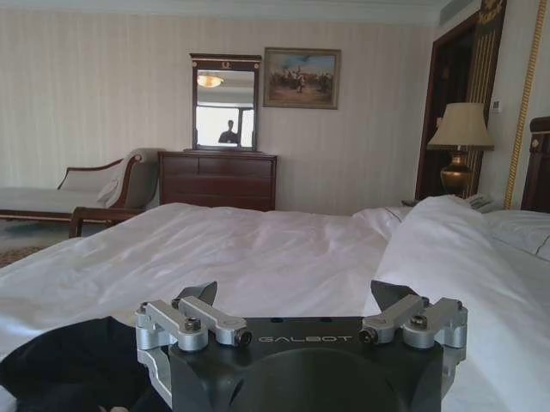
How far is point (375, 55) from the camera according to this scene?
3.498m

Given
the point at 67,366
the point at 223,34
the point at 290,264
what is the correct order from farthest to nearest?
the point at 223,34
the point at 290,264
the point at 67,366

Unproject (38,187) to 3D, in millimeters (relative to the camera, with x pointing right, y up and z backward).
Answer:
(-2705, 263, -3817)

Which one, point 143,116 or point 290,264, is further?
point 143,116

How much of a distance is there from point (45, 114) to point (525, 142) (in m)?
4.389

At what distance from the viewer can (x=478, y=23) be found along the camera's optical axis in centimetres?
258.9

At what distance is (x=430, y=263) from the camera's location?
465 millimetres

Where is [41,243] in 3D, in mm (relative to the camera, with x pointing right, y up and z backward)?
(-2120, -296, -3035)

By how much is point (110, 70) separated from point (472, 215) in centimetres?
394.2

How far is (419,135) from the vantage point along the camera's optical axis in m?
3.634

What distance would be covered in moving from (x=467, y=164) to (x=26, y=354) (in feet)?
9.209

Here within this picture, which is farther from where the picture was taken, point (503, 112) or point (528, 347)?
point (503, 112)

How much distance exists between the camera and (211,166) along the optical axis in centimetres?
327.2

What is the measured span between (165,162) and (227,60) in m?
1.234

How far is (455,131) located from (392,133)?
4.485 feet

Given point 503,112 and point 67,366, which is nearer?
point 67,366

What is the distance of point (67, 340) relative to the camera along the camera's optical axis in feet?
1.751

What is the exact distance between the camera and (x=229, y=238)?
1230 millimetres

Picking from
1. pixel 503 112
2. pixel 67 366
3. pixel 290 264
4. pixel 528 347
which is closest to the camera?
pixel 528 347

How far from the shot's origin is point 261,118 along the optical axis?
3.638m

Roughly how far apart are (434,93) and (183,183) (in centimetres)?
266.2

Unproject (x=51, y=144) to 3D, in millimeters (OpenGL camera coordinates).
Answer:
(-2496, 732, -3724)

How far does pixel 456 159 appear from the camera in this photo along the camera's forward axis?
2.424m
